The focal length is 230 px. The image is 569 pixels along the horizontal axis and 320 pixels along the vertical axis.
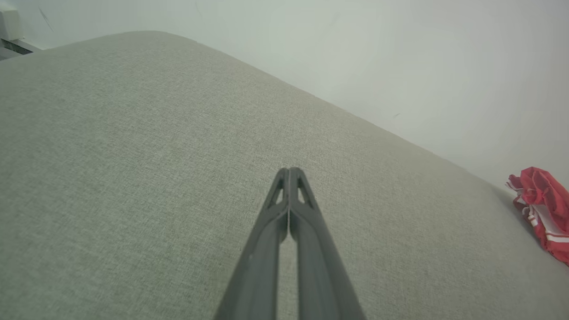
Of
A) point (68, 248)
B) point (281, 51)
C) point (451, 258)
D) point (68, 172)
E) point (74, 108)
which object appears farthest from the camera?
point (281, 51)

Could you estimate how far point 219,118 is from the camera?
0.261 metres

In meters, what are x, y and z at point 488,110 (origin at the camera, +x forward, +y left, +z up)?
(0.592, -0.559, 0.138)

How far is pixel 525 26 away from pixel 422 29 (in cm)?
23.0

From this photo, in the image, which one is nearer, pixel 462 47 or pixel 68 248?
pixel 68 248

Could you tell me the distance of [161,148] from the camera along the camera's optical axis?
0.204m

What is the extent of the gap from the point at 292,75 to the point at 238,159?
18.18 inches

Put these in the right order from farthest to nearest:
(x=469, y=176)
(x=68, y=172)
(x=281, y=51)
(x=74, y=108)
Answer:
(x=281, y=51) → (x=469, y=176) → (x=74, y=108) → (x=68, y=172)

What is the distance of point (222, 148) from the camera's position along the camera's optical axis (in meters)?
0.228

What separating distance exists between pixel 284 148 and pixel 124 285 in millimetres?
189

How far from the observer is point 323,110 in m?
0.401

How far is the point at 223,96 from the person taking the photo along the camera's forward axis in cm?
30.0

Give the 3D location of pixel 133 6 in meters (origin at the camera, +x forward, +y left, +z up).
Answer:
(0.573, 0.393, 0.402)

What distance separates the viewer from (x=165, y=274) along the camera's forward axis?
143mm

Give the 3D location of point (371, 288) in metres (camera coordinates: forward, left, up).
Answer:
(0.182, -0.074, -0.109)

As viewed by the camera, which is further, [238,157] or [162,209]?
[238,157]

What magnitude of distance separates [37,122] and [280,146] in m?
0.222

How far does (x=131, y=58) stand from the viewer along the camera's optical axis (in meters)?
0.301

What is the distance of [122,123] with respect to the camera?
20.8cm

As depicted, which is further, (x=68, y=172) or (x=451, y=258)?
(x=451, y=258)

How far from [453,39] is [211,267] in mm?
689

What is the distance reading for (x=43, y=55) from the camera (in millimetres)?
253

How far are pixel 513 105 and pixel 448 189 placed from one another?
45.7cm
